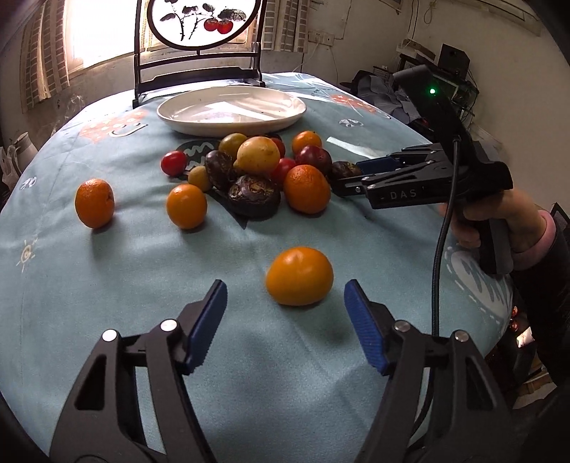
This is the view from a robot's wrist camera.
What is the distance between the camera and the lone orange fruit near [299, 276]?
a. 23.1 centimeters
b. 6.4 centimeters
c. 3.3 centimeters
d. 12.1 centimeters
d
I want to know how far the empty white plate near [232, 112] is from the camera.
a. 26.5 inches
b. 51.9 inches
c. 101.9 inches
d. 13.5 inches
d
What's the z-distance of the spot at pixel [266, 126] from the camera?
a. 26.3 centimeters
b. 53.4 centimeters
a
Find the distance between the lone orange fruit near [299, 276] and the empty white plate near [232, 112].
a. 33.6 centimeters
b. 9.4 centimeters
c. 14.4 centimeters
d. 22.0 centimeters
a
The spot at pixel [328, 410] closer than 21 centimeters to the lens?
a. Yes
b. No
a
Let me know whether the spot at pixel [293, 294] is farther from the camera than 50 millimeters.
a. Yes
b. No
a
